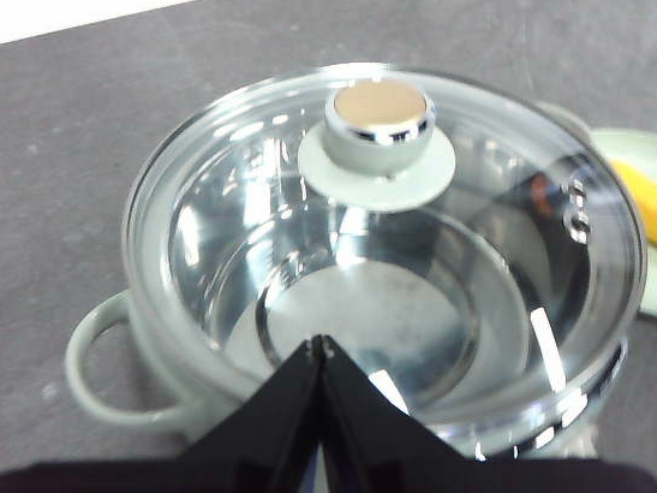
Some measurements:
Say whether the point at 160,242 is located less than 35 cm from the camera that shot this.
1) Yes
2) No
1
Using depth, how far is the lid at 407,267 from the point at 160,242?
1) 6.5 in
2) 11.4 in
1
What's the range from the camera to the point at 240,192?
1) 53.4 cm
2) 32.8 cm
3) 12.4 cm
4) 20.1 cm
2
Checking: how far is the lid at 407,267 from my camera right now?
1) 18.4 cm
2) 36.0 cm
2
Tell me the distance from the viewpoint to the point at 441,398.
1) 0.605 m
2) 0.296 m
2
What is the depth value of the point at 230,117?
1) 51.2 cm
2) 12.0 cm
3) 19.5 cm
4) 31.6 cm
4
